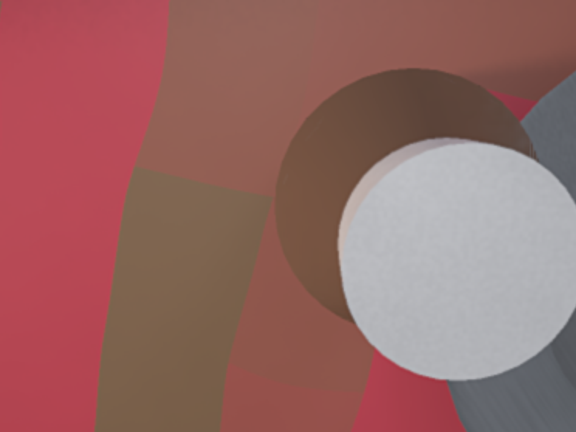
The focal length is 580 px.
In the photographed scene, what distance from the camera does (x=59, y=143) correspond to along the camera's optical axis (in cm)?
21.7

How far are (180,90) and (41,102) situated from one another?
5.1 centimetres

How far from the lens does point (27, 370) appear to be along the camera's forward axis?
0.769ft

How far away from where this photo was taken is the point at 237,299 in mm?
225

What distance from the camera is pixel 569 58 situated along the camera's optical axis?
20.2 centimetres

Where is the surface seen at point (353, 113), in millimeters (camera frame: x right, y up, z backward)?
(11, 18, -100)

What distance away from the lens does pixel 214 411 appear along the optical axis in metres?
0.234

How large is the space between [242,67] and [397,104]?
4.82 inches

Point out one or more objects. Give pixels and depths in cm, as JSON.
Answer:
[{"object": "bottle", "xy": [431, 223], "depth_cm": 6.9}]

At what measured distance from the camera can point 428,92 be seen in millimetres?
99

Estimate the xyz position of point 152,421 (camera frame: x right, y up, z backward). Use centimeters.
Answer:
(-5.5, -8.4, -23.6)

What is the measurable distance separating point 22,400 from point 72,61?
13.6cm

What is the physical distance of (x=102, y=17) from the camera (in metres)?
0.209

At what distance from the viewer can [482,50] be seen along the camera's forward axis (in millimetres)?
203
